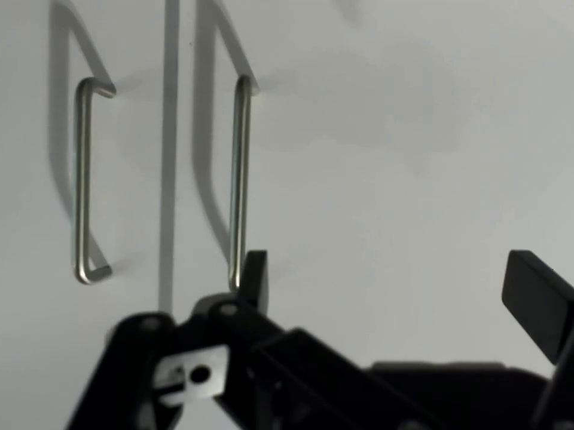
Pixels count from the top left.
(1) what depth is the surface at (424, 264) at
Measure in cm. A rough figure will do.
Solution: 22 cm
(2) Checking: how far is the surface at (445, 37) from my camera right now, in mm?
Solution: 214 mm
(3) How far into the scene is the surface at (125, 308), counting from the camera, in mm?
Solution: 236 mm
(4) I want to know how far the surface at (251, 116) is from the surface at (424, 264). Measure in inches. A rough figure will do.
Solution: 5 in
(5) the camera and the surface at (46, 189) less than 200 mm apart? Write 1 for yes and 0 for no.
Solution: 0
